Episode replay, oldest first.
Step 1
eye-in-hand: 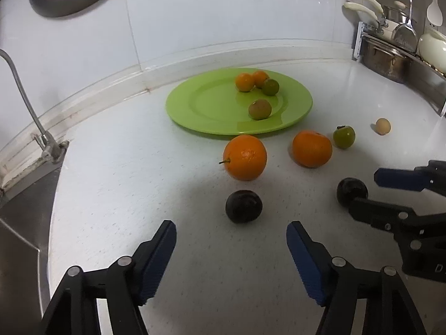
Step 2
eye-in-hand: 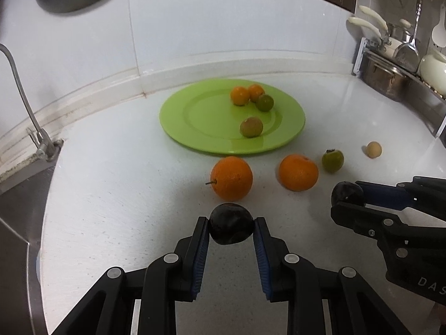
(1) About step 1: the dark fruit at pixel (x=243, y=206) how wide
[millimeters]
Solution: 28 millimetres
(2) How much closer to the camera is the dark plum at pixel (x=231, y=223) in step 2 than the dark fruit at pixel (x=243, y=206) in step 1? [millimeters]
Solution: 29 millimetres
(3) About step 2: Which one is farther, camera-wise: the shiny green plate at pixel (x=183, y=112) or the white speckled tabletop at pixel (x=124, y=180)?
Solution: The shiny green plate
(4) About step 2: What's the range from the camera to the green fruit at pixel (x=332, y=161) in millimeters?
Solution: 202 millimetres
